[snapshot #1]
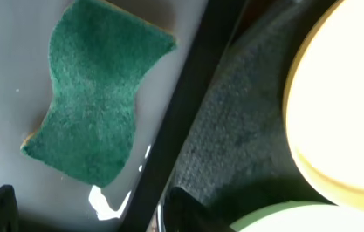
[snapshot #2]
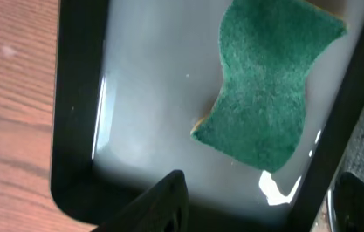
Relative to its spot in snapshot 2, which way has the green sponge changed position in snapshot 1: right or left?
left
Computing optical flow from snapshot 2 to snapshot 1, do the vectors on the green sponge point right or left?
left
